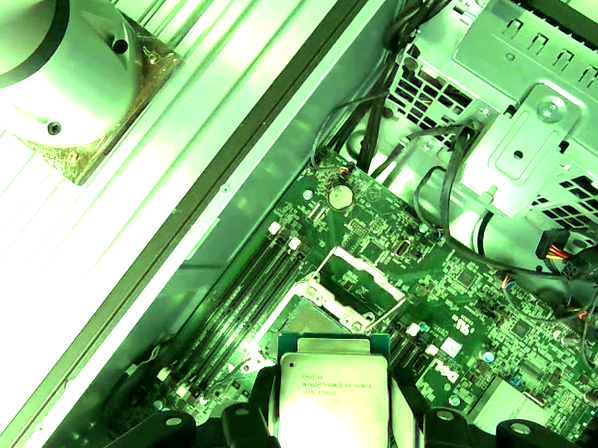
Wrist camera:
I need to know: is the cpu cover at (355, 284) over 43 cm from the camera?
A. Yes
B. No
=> B. No
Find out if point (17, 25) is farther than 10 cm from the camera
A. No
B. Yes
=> B. Yes
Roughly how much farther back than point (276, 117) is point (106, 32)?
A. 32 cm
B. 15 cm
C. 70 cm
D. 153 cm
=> B. 15 cm
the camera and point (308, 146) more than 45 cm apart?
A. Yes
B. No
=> B. No
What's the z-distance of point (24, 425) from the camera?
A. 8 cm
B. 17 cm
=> B. 17 cm
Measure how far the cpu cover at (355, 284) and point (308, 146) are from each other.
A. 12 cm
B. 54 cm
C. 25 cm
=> A. 12 cm
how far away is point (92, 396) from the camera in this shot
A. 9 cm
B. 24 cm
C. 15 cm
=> B. 24 cm
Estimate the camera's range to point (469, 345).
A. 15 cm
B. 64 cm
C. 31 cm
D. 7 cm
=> C. 31 cm
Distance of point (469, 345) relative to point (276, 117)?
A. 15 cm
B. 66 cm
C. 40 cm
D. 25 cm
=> D. 25 cm
